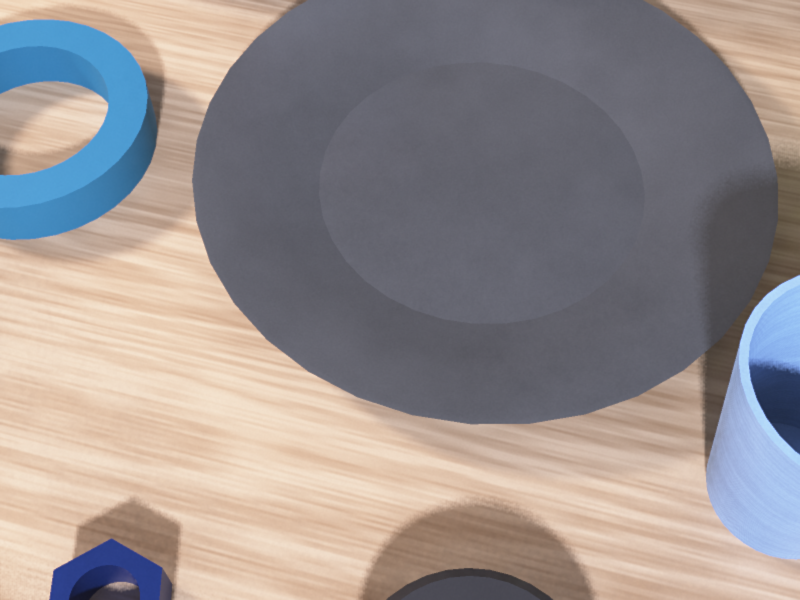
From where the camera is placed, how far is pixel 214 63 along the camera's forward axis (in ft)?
1.76

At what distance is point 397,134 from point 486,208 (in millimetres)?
58

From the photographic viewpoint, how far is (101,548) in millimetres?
389

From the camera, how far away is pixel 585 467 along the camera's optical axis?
0.43 m

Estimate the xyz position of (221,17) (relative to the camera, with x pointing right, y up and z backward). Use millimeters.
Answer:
(-91, 144, -553)

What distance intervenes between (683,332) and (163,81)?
10.82 inches

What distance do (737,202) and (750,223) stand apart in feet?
0.04

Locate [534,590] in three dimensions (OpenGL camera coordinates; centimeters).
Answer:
(4.6, -9.9, -36.9)

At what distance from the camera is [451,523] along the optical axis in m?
0.42

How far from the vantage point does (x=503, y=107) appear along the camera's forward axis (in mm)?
517

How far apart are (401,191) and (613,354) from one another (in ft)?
0.41

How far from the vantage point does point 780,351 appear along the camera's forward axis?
392 millimetres

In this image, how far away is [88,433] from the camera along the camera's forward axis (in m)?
0.43

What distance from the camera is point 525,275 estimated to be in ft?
1.54

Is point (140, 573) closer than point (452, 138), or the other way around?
point (140, 573)

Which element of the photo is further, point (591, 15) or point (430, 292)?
point (591, 15)

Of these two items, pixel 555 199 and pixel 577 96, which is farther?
pixel 577 96
